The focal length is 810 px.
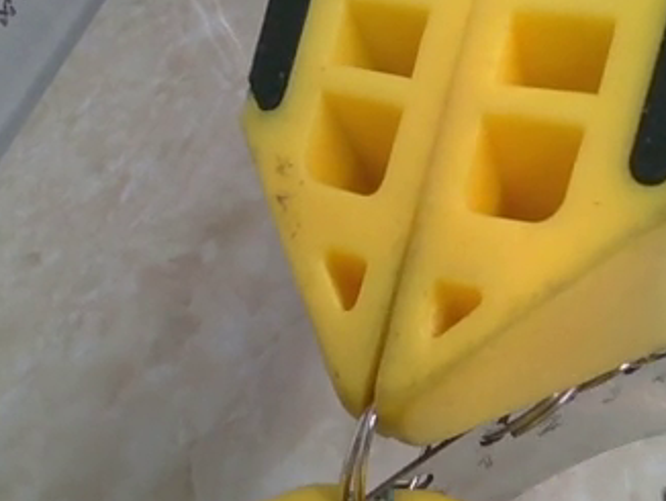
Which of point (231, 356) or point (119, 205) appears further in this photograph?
point (119, 205)

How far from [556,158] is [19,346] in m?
0.45

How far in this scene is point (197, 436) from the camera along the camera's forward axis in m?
0.40

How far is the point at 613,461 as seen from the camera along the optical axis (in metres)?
0.33

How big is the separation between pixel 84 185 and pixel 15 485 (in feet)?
0.70

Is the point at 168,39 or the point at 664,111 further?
the point at 168,39

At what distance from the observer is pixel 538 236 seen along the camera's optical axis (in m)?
0.08

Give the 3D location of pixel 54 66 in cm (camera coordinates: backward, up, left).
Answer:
(-68.0, 15.4, 23.3)

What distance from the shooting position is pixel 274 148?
92mm

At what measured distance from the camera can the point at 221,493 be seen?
379 mm

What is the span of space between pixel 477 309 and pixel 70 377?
413mm

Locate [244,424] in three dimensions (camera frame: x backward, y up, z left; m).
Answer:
(-0.397, -0.085, 0.043)

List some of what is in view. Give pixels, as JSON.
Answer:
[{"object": "keyring", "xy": [624, 414]}]

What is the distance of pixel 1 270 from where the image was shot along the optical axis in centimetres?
52.8

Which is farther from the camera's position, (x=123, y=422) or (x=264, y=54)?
(x=123, y=422)

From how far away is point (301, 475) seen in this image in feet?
1.22

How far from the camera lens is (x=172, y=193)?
0.52 metres

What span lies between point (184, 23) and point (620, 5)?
604 mm
